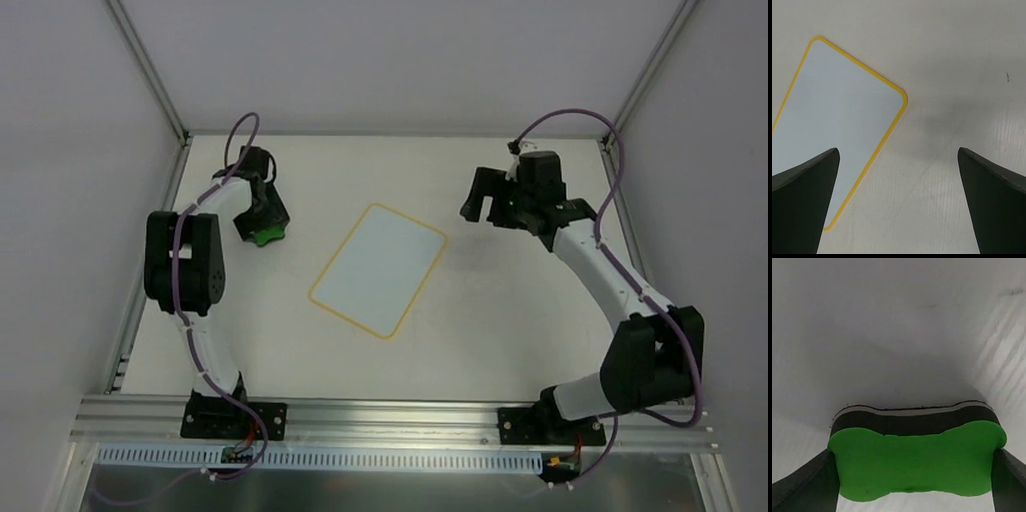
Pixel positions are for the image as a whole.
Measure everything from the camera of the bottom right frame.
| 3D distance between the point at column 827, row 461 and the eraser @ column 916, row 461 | 0.04 meters |
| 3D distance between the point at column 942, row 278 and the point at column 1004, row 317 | 0.03 meters |
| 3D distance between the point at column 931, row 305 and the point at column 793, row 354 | 0.06 meters |
